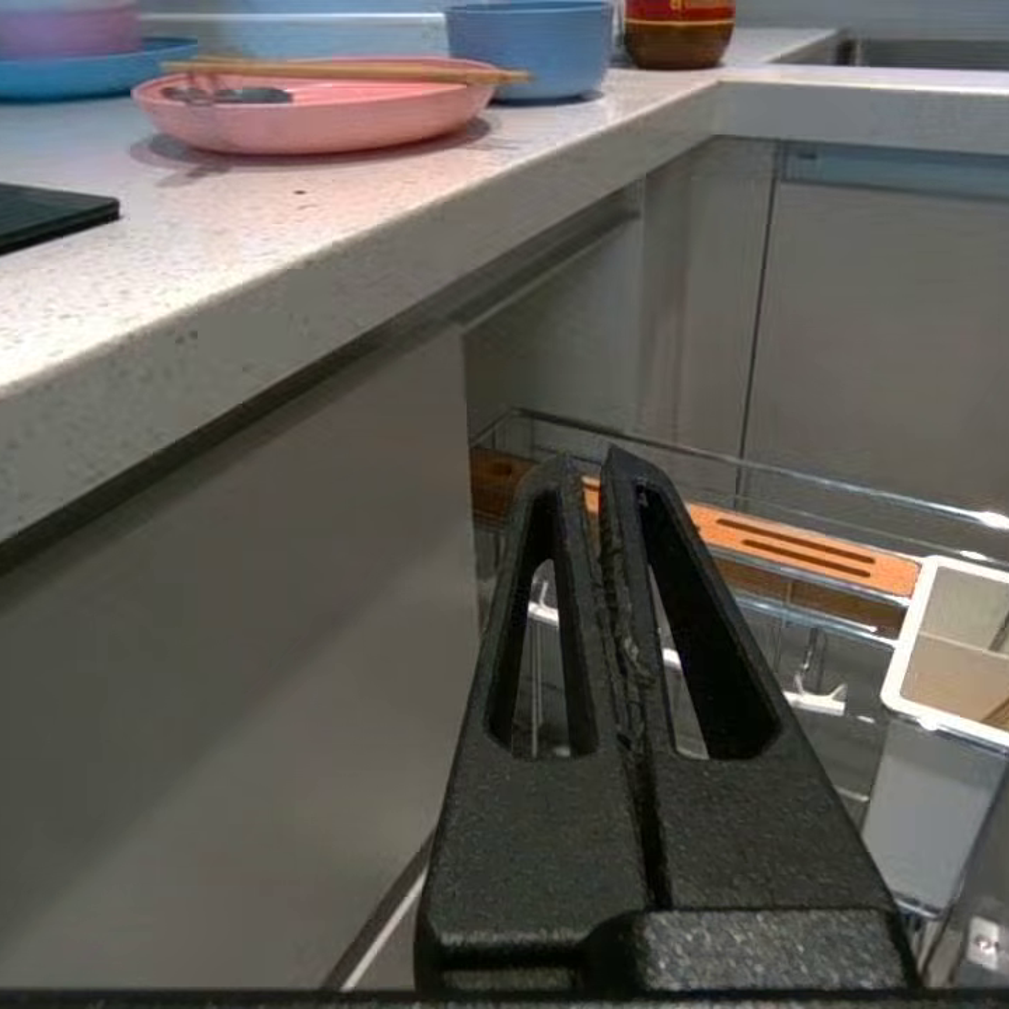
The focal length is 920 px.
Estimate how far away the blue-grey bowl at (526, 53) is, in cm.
61.7
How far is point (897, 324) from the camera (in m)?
0.708
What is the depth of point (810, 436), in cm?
79.2
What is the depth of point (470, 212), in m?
0.412
